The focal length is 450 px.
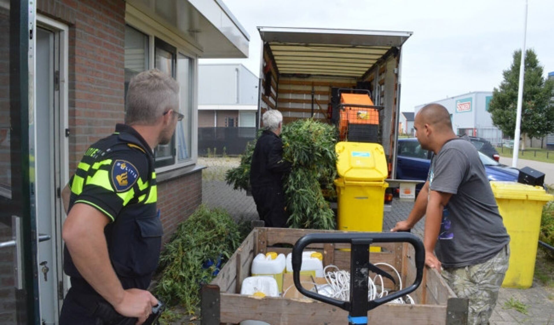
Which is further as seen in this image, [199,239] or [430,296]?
[199,239]

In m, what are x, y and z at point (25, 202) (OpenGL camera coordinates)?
(-1.01, -0.16, -1.83)

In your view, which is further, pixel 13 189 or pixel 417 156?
pixel 417 156

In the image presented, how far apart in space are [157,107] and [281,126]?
369 centimetres

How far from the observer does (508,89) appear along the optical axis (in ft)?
116

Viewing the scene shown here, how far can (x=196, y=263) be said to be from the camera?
16.4ft

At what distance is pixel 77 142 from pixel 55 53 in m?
0.76

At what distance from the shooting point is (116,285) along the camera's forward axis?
5.81ft

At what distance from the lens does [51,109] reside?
3854 mm

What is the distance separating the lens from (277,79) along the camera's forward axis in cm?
1070

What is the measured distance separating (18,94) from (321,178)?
4666 millimetres

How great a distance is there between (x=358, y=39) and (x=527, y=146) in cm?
5082

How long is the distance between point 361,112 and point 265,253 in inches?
163

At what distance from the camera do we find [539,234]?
647cm

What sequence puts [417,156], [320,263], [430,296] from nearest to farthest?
1. [430,296]
2. [320,263]
3. [417,156]

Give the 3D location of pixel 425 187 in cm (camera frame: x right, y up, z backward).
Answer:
(115, -20, -351)

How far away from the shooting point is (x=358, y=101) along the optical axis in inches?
326

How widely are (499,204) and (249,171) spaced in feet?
10.9

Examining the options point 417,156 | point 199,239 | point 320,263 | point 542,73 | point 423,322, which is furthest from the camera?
point 542,73

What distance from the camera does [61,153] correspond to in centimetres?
391

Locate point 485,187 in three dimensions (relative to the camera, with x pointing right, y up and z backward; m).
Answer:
(1.36, -0.17, -2.96)

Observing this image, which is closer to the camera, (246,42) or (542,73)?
(246,42)

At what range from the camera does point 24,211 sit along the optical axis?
1.83m
